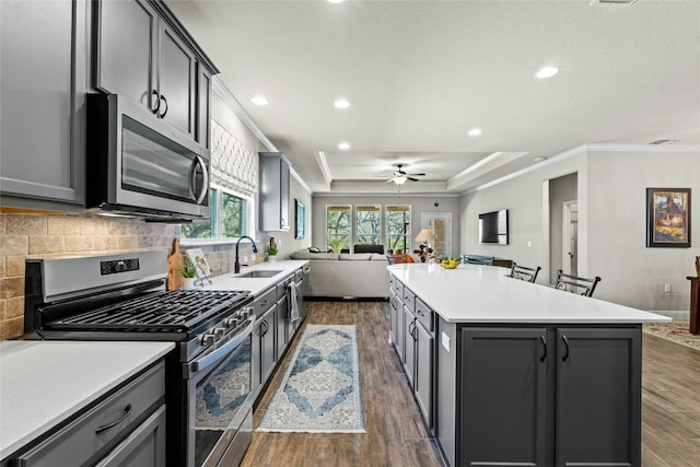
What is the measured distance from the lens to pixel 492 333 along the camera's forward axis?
66.4 inches

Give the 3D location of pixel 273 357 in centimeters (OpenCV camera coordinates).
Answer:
(-64, 103, 294)

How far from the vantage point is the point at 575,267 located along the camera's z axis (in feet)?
23.6

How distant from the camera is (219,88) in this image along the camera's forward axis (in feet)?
10.1

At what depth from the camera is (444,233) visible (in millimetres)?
11117

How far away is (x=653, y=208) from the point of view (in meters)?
5.20

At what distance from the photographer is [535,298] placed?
2.15 m

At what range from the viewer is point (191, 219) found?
2.02 m

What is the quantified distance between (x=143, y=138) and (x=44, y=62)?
1.30ft

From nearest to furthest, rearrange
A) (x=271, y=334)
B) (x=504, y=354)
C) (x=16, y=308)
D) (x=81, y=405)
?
1. (x=81, y=405)
2. (x=16, y=308)
3. (x=504, y=354)
4. (x=271, y=334)

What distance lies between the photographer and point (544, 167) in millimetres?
6379

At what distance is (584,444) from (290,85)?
10.5ft

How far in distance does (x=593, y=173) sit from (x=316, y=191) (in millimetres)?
7146

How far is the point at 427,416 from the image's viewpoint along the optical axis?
7.23 feet

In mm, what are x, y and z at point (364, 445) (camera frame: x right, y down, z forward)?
(88, 1268, 2105)

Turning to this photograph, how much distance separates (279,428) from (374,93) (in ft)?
9.34

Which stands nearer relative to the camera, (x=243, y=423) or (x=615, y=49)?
(x=243, y=423)

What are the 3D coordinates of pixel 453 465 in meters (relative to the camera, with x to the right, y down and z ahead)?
(0.51, 1.14, 1.73)

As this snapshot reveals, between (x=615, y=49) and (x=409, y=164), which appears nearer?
(x=615, y=49)

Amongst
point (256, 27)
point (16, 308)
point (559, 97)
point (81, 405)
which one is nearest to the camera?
point (81, 405)

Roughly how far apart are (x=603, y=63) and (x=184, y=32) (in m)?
2.97

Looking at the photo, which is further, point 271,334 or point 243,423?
point 271,334

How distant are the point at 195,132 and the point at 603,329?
7.79ft
